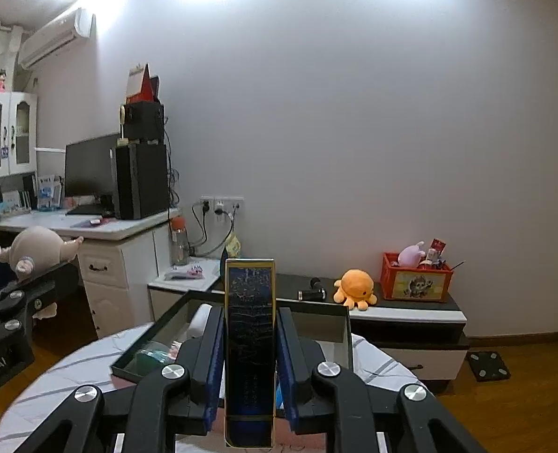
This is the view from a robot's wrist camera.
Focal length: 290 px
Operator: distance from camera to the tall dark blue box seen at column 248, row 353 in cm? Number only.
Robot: 9.9
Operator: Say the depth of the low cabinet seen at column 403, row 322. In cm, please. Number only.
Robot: 105.0
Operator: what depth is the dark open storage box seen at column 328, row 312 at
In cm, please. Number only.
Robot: 44.5
